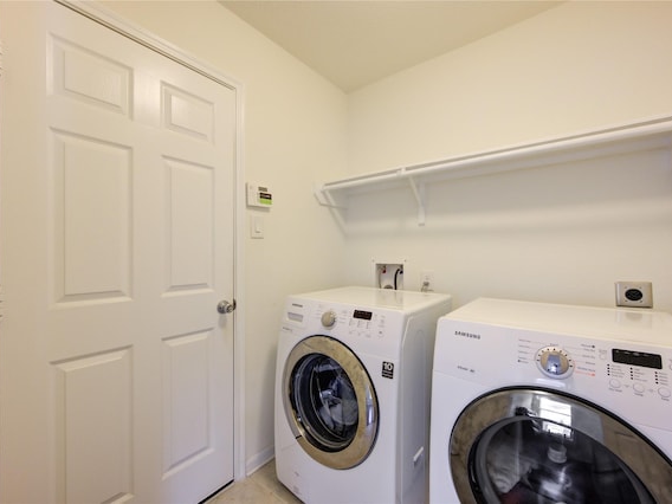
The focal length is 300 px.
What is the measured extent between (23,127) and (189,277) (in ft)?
2.40

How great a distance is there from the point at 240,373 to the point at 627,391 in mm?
1452

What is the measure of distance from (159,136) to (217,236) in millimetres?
481

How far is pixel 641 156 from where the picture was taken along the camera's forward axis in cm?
132

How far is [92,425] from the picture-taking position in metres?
1.05

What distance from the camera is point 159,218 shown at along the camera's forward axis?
1.22 meters

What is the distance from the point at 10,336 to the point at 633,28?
264 cm

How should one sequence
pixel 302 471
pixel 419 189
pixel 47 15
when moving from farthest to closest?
1. pixel 419 189
2. pixel 302 471
3. pixel 47 15

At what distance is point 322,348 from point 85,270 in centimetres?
93

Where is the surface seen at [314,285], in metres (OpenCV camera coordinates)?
(-0.15, 0.23, 1.98)

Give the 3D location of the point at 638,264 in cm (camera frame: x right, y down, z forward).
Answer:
(132, 6, 132)

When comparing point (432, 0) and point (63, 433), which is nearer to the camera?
point (63, 433)

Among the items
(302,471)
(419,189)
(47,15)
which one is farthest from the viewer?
(419,189)

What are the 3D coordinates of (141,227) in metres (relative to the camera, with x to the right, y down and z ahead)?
(-0.78, -0.10, 1.17)

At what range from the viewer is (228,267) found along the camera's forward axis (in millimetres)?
1474

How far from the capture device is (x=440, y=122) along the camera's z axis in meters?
1.87

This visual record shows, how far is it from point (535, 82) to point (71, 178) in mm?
2115

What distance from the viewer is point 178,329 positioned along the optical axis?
128 centimetres

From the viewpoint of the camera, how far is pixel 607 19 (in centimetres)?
137

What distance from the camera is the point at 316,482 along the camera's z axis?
128 cm

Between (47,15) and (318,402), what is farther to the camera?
(318,402)

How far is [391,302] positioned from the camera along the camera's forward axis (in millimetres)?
1379

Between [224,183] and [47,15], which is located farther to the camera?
[224,183]
